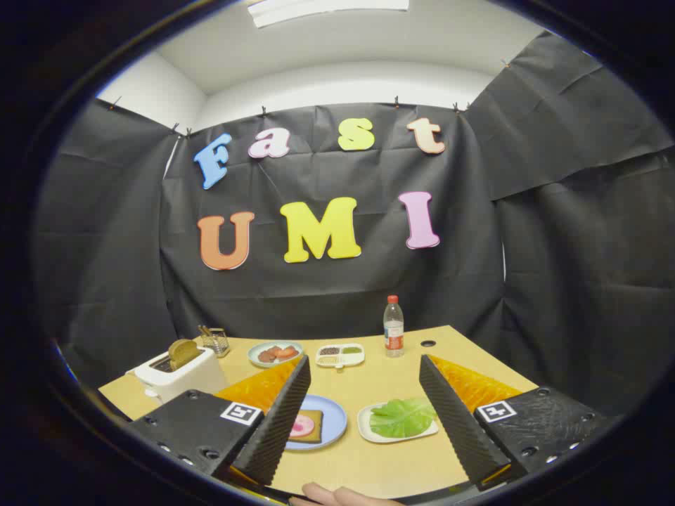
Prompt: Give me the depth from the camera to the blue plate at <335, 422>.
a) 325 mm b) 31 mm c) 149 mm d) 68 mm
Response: a)

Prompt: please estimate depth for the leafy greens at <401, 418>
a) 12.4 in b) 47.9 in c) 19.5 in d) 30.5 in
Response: a)

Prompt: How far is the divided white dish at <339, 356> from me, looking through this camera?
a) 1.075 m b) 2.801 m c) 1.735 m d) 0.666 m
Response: d)

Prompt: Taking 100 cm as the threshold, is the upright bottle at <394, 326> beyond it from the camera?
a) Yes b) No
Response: b)

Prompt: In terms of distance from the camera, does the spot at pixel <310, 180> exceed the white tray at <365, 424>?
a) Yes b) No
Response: a)

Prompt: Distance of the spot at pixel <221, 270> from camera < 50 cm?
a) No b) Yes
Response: a)

